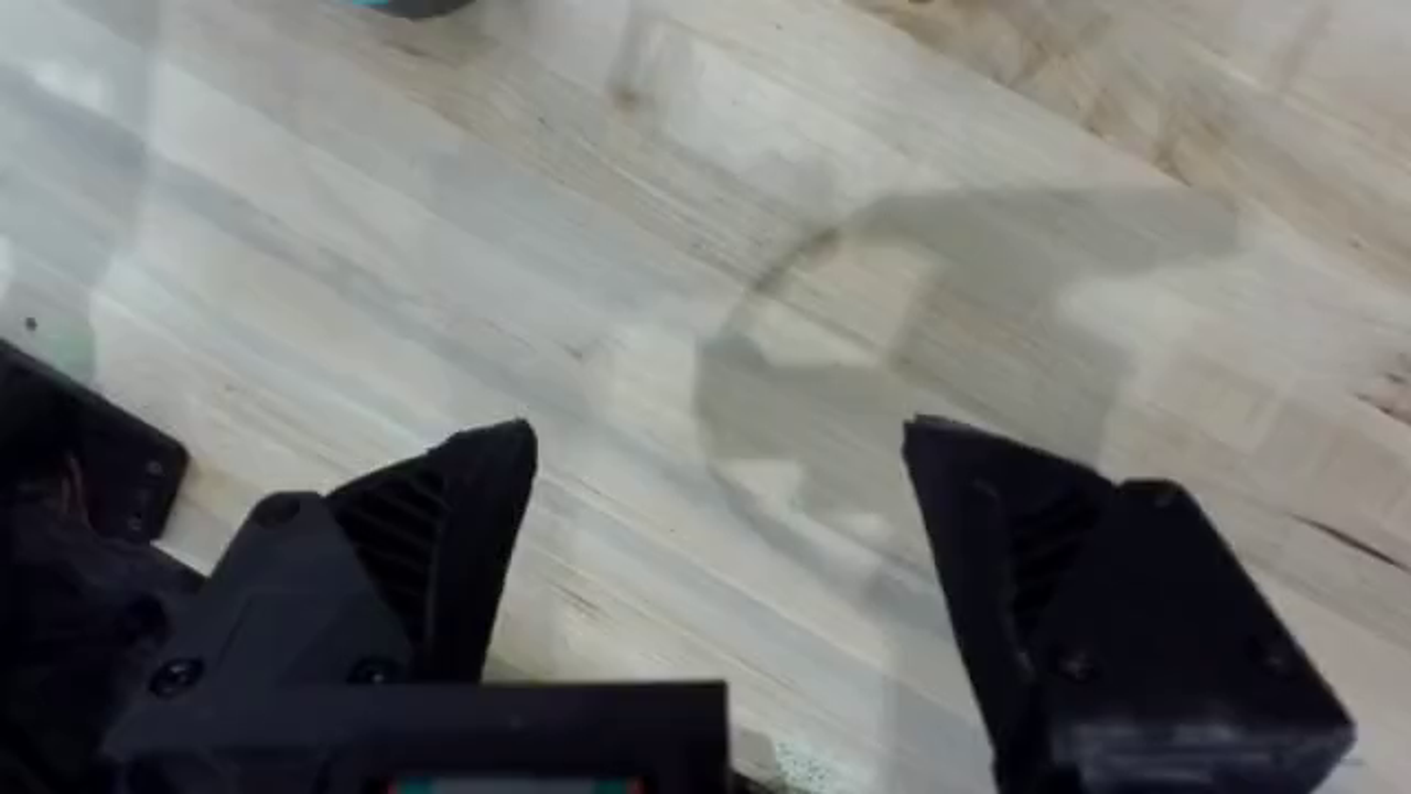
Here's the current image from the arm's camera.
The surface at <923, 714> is 0 mm above the table.
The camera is 403 mm above the table.
